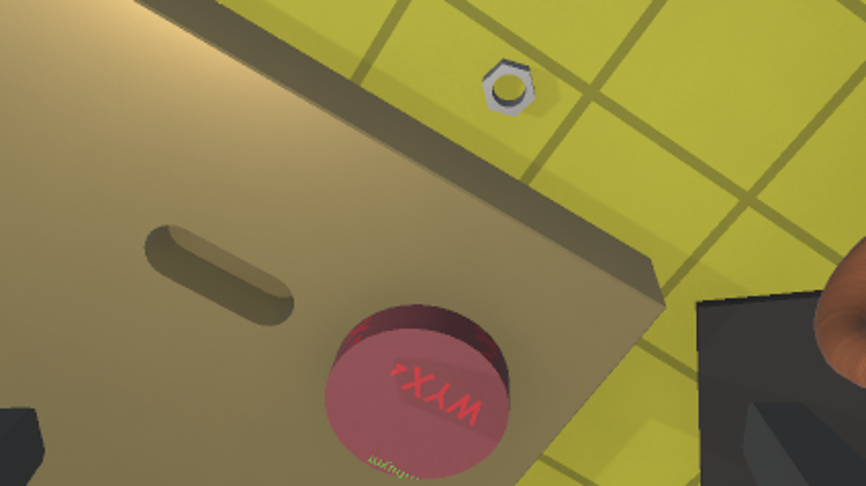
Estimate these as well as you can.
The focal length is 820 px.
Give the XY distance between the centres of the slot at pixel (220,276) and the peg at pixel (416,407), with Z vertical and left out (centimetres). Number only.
4.7
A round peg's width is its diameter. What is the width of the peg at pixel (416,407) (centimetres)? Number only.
3.8
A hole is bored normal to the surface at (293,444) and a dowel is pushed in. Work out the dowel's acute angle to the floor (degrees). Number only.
90
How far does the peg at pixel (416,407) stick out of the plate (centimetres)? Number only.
0.9
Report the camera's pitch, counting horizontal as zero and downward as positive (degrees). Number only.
63
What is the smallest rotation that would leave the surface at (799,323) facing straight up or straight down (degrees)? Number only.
0
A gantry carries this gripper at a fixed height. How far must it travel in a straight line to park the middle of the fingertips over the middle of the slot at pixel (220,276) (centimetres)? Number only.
4.3
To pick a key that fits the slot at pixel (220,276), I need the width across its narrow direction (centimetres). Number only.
1.2
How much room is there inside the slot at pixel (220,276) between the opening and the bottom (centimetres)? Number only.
1.2
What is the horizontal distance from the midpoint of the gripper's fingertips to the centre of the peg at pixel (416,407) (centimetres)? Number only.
2.9
